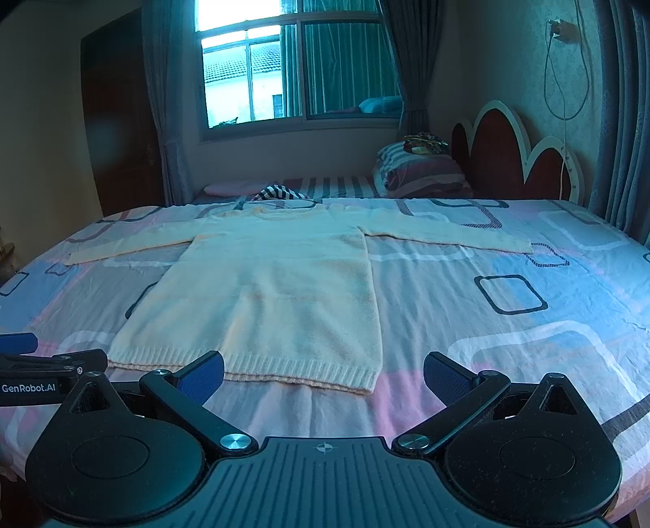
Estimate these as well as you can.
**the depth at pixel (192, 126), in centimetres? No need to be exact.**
204 cm.

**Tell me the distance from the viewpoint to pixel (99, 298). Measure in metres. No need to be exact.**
0.45 m.

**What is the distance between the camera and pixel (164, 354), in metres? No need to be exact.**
0.33 m.

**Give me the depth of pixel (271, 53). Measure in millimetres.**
1869 mm.

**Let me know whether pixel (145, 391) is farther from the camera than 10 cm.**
Nope.

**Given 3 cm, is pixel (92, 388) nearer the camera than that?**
Nope.

